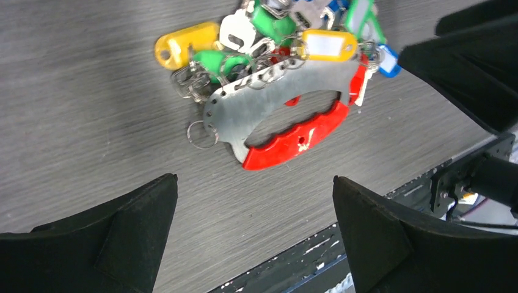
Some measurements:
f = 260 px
If the blue-tagged key at <389, 67> got shoved toward the yellow tag at <198, 36>, would it move to the right from the camera's view? No.
Trading the positions of the blue-tagged key at <389, 67> and the yellow tag at <198, 36>, which of them, the yellow tag at <198, 36> or the blue-tagged key at <389, 67>, moves to the left? The blue-tagged key.
By the rule that equal-sized things look smaller with distance, which of two equal-sized objects at these positions would seem smallest, the blue-tagged key at <389, 67> or the yellow tag at <198, 36>? The blue-tagged key.
